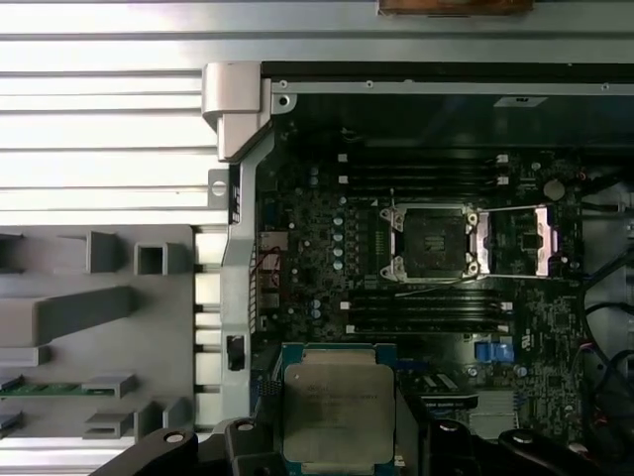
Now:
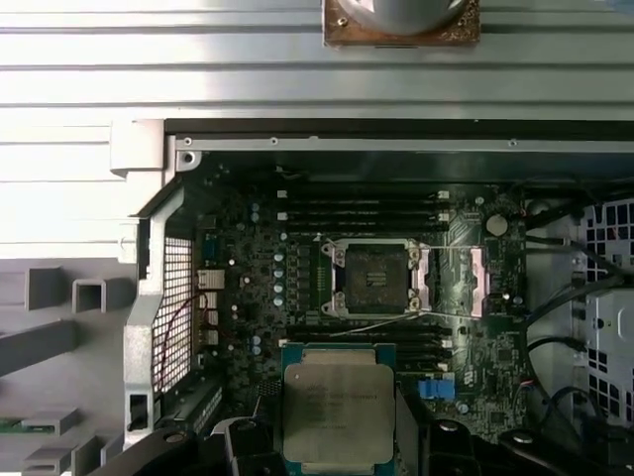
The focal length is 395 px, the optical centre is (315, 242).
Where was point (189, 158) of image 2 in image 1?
[284, 101]
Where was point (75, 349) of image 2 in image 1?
[131, 314]
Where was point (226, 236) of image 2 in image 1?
[284, 201]
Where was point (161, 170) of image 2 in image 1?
[257, 112]
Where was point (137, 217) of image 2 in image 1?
[227, 162]
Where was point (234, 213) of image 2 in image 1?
[292, 178]
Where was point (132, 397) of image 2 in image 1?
[228, 338]
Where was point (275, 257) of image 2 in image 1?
[335, 221]
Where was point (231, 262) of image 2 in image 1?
[291, 225]
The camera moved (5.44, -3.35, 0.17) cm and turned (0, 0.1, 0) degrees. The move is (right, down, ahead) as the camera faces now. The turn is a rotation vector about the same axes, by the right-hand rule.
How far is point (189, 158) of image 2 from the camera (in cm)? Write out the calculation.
Match in image 1: (284, 101)
Lens distortion: small
Corrected for the turn = (284, 101) rotated by (0, -0.1, 0) degrees = (283, 101)
Parallax in x = 283 - 189 = 94 px
Pixels from centre = 283 - 315 = -32 px
Depth = (focal length * move right - pixels from centre * move ahead) / parallax = (395 * 5.44 - (-32) * 0.17) / 94 = (2148.8 - (-5.44)) / 94 = 2154.24 / 94 = 22.9 cm
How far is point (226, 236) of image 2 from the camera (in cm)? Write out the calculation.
Match in image 1: (284, 201)
Lens distortion: small
Corrected for the turn = (284, 201) rotated by (0, -0.1, 0) degrees = (283, 201)
Parallax in x = 283 - 226 = 57 px
Pixels from centre = 283 - 315 = -32 px
Depth = (focal length * move right - pixels from centre * move ahead) / parallax = (395 * 5.44 - (-32) * 0.17) / 57 = (2148.8 - (-5.44)) / 57 = 2154.24 / 57 = 37.8 cm
